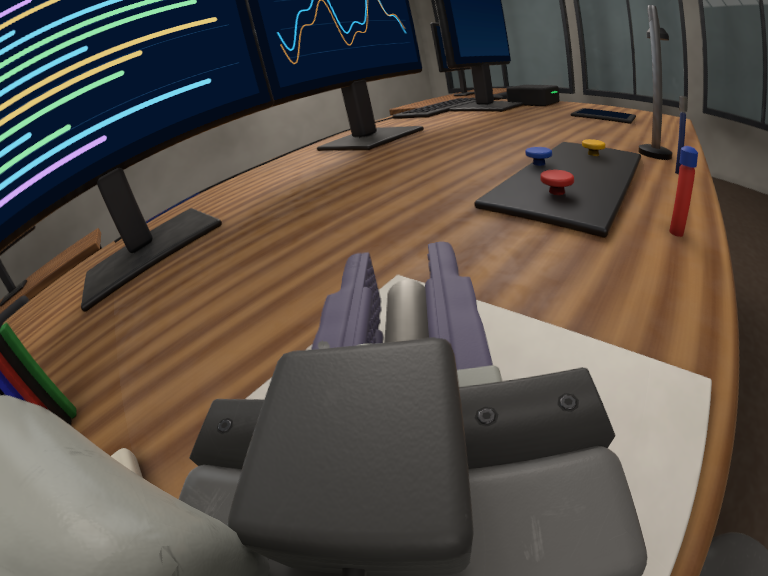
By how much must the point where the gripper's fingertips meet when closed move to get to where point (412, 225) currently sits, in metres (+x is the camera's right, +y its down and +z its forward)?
(0.031, -0.081, 0.320)

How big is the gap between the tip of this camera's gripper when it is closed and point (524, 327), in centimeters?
15.7

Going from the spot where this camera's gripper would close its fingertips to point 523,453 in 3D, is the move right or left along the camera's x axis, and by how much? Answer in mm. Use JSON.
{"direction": "right", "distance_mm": 17}

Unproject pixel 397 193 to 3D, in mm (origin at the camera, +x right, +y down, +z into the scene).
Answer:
(24, -169, 599)

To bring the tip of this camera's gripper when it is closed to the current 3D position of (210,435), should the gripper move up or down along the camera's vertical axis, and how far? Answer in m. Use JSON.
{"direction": "down", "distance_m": 0.043}

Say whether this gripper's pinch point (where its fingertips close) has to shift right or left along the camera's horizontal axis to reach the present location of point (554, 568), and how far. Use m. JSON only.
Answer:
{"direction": "right", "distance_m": 0.018}

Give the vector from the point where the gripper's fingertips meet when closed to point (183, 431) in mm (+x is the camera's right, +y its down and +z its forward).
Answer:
(-184, 132, 89)

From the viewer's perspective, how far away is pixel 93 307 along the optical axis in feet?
1.67

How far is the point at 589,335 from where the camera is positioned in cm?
25.0

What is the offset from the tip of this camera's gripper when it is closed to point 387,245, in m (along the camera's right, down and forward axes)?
(-0.004, -0.048, 0.285)

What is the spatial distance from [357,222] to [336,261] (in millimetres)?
114

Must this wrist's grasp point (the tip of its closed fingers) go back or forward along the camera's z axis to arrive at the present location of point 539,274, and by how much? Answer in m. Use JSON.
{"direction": "forward", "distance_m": 0.173}

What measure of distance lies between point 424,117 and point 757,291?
198.7 centimetres

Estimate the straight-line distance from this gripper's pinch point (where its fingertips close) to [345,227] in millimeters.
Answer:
377

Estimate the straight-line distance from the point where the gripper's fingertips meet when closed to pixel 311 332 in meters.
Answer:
0.20

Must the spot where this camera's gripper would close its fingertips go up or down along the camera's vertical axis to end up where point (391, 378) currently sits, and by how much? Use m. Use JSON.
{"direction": "down", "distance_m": 0.020}

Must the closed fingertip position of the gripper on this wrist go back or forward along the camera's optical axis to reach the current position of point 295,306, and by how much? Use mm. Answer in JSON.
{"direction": "forward", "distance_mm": 212}

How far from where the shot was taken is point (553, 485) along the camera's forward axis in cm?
4.8

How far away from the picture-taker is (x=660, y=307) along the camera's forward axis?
0.821 ft

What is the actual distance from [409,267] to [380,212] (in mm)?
183
